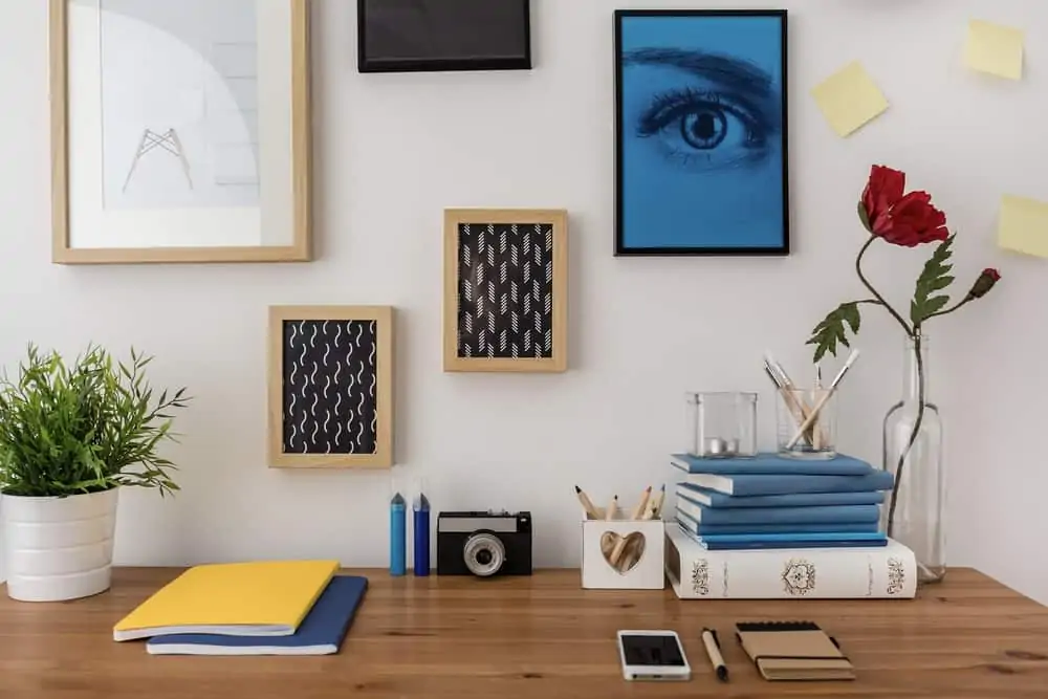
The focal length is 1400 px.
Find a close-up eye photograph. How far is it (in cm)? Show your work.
Pixel: (701, 132)
Edge pixels: (699, 11), (703, 252)
Span in the image = √((703 - 699)² + (252 - 11)²) = 241 px
Physical span ≈ 29.4 cm
Depth = focal length × physical span / span in the image = 1400 × 29.4 / 241 = 170.8 cm
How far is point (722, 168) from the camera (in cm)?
170.6
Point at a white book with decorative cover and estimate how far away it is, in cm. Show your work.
Pixel: (789, 571)
Edge pixels: (666, 569), (915, 575)
Span in the image = √((915 - 666)² + (575 - 569)²) = 249 px
Physical span ≈ 27.6 cm
Depth = focal length × physical span / span in the image = 1400 × 27.6 / 249 = 155.2 cm
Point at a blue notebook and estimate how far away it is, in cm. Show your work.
Pixel: (299, 642)
Edge pixels: (152, 653), (359, 605)
Span in the image = √((359 - 152)² + (653 - 605)²) = 212 px
Physical span ≈ 21.6 cm
Depth = focal length × physical span / span in the image = 1400 × 21.6 / 212 = 142.6 cm
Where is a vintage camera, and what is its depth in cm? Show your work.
Pixel: (484, 544)
Edge pixels: (437, 544), (530, 543)
Span in the image = √((530 - 437)² + (544 - 543)²) = 93 px
Physical span ≈ 10.9 cm
Depth = focal length × physical span / span in the image = 1400 × 10.9 / 93 = 164.1 cm
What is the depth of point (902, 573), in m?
1.55
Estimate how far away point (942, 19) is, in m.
1.72
